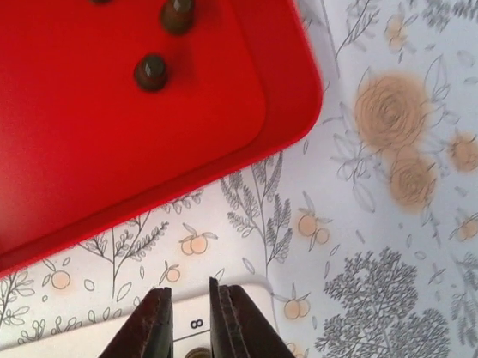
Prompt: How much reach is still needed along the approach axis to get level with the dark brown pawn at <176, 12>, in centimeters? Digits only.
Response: 10.3

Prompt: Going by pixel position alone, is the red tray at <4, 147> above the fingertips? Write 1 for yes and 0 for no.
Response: 1

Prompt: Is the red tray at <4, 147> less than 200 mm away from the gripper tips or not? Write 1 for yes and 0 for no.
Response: 1

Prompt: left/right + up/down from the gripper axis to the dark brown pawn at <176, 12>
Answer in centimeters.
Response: left by 1.2, up by 6.8

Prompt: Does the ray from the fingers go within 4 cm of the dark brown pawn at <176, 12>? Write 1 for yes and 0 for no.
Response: 0

